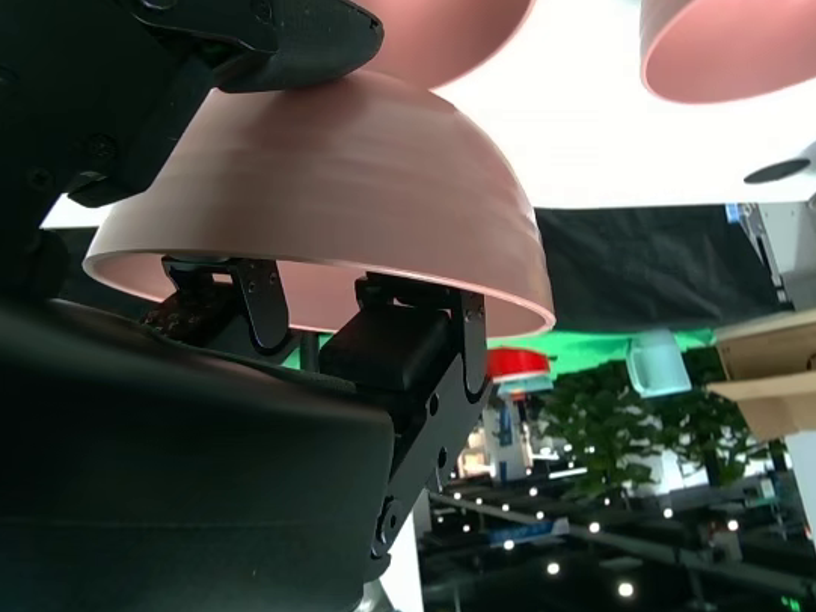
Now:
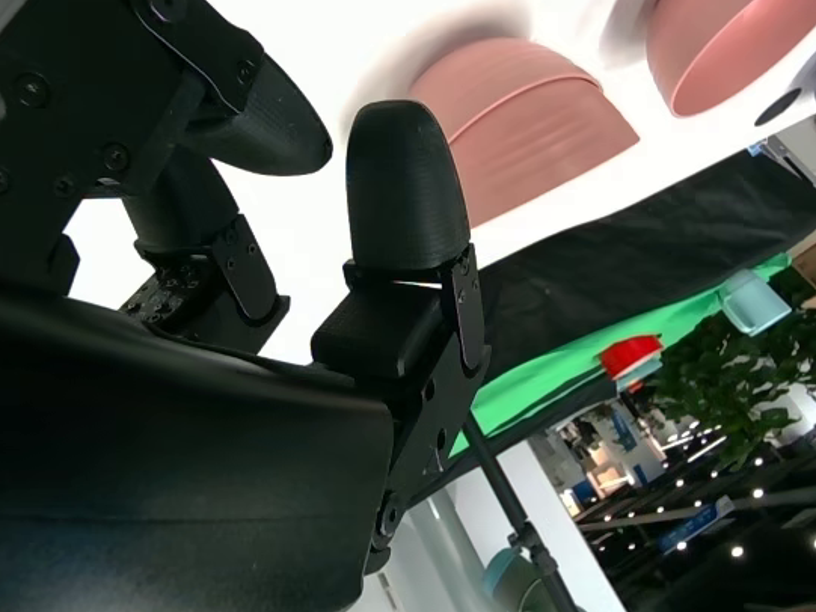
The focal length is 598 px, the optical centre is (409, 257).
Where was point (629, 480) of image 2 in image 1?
[491, 471]
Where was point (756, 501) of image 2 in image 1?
[590, 533]
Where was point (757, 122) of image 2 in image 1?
[748, 179]
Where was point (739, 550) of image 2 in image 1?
[555, 568]
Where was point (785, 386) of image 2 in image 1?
[659, 449]
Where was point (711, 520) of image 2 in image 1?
[544, 534]
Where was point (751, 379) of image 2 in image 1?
[634, 430]
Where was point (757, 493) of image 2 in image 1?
[594, 527]
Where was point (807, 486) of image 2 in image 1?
[638, 539]
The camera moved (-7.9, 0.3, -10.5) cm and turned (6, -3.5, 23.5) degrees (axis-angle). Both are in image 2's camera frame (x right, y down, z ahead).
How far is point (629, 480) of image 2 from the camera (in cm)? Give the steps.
Same point in image 1: (491, 471)
Lens distortion: small
Without the rotation = (491, 471) rotated by (-6, 3.5, -23.5) degrees = (628, 485)
Shift in y = 485 − 480 = 5 px, too small to triangulate
Depth ≈ 519.5 cm
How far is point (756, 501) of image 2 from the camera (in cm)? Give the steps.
Same point in image 1: (590, 533)
Lens distortion: small
Without the rotation = (590, 533) rotated by (-6, 3.5, -23.5) degrees = (756, 507)
Shift in y = 507 − 501 = 6 px, too small to triangulate
Depth ≈ 488.7 cm
